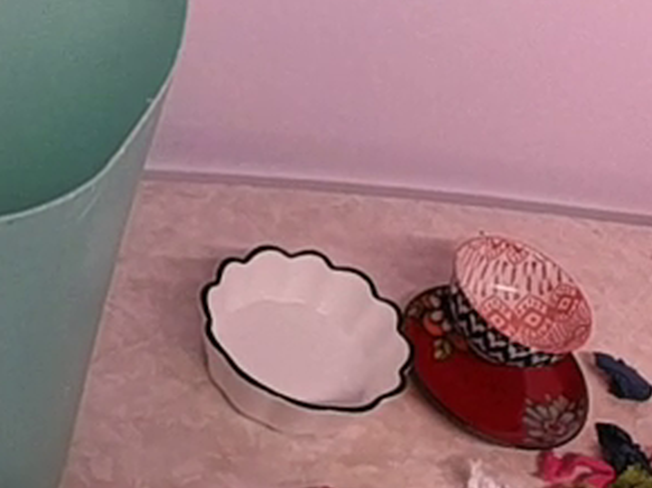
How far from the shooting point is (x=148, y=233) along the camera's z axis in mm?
583

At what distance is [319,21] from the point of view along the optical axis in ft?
2.046

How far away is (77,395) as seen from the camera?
0.303 m

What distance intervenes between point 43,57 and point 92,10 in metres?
0.035

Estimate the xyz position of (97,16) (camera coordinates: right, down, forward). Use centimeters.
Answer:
(-9.7, -10.0, 32.6)

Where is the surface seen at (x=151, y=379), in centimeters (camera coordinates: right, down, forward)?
(-10.9, 8.3, 47.9)

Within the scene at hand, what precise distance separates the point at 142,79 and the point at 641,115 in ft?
2.164

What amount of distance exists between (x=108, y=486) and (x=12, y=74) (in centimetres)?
22.6

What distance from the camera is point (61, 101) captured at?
346 mm

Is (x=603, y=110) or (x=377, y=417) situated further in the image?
(x=603, y=110)

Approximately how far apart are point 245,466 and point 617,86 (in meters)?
0.562

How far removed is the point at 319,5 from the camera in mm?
615

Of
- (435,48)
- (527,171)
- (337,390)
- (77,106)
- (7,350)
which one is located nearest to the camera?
(7,350)

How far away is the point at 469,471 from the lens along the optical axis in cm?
48.5

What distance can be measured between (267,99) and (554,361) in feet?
1.034

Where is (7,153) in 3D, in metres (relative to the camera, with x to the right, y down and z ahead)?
(-0.154, -0.047, 0.365)

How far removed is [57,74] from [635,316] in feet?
1.950

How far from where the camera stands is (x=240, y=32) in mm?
608

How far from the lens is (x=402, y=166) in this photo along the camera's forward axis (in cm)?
76.1

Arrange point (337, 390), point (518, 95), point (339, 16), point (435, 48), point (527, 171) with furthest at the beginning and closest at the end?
point (527, 171) → point (518, 95) → point (435, 48) → point (339, 16) → point (337, 390)

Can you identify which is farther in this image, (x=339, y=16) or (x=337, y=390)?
(x=339, y=16)

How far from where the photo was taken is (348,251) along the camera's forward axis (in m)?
0.649
